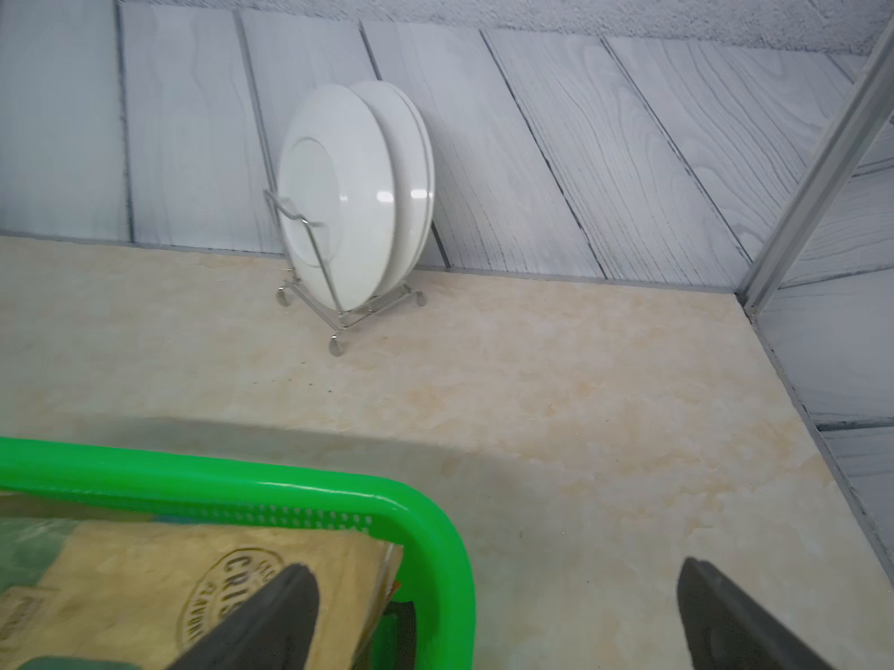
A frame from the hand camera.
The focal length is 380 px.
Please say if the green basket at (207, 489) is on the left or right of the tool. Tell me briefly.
For alignment with the green basket at (207, 489), the direction of travel is left.
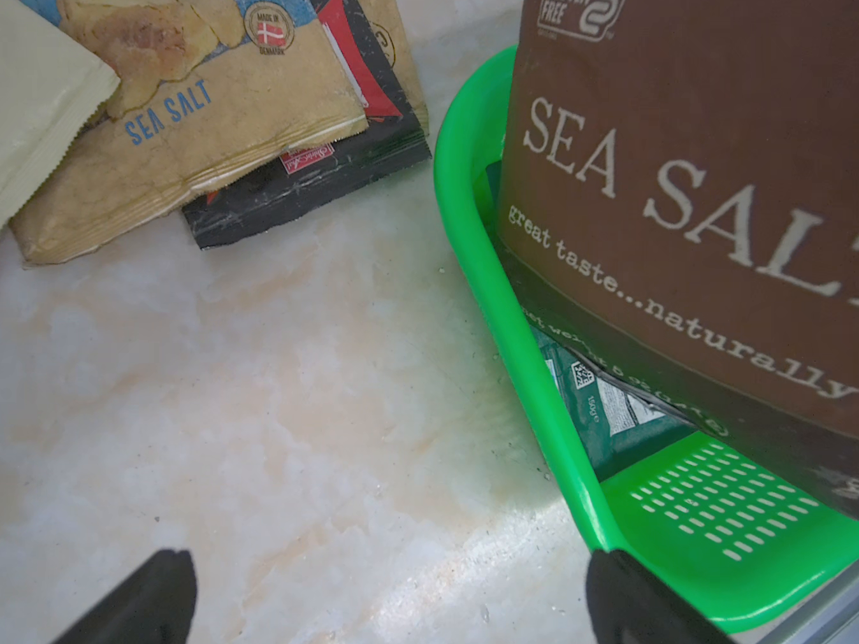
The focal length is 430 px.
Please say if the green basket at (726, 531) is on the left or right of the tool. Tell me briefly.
For alignment with the green basket at (726, 531), the direction of travel is right.
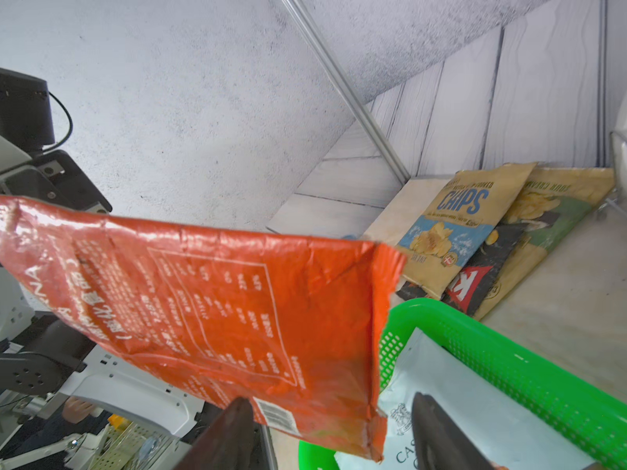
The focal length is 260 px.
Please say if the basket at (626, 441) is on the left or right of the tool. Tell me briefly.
For alignment with the basket at (626, 441), the direction of travel is right.
